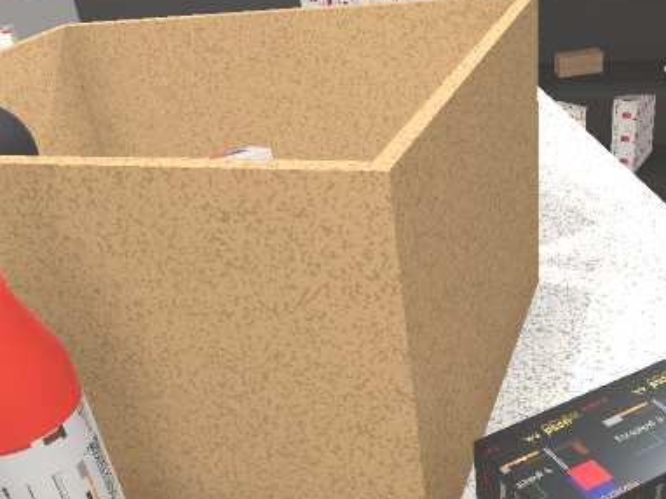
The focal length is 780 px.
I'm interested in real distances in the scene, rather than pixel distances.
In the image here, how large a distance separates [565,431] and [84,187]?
24.8 centimetres

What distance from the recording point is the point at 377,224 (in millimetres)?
299

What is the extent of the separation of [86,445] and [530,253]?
0.351 metres

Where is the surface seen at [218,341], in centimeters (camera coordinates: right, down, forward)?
(-5.4, 4.3, 36.3)

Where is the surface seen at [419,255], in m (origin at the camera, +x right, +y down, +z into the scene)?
(0.036, 0.003, 0.327)

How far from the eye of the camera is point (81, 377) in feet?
1.373

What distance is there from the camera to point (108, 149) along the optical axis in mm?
721

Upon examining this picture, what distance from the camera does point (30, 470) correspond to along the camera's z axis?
348 mm

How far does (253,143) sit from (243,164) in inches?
13.72

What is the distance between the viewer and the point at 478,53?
1.349 feet

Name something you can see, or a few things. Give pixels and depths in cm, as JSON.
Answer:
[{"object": "box", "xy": [616, 489], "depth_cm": 32.7}, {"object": "bottle", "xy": [16, 409], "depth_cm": 33.5}]

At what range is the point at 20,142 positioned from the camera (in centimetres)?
47.9

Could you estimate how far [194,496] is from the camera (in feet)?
1.417

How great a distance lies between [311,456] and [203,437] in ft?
0.206

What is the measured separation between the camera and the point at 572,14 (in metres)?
2.164
